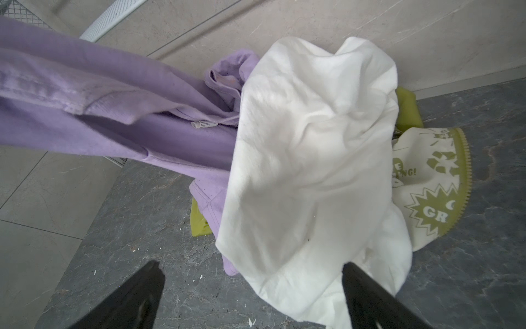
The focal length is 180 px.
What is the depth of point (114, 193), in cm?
60.4
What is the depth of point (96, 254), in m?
0.490
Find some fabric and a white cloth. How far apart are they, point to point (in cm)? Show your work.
Fabric: pixel (431, 162), depth ~ 19.7 cm
White cloth: pixel (316, 104), depth ~ 20.5 cm
Gap across the image ~ 13.5 cm
Depth gap = 20.5 - 19.7 = 0.8 cm
Distance = sqrt(gap across the image**2 + depth gap**2) = sqrt(13.5**2 + 0.8**2) = 13.5 cm
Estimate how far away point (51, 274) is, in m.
0.547
